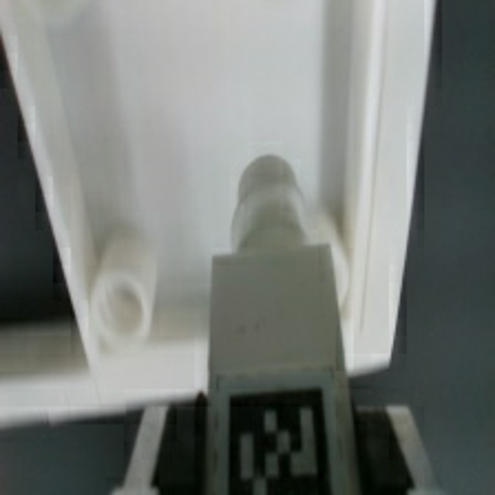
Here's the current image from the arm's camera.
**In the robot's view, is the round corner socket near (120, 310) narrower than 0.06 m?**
Yep.

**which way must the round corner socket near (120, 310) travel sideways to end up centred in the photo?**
Right.

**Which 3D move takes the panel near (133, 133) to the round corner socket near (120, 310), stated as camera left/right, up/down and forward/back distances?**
0.013 m to the left, then 0.057 m down, then 0.015 m forward.

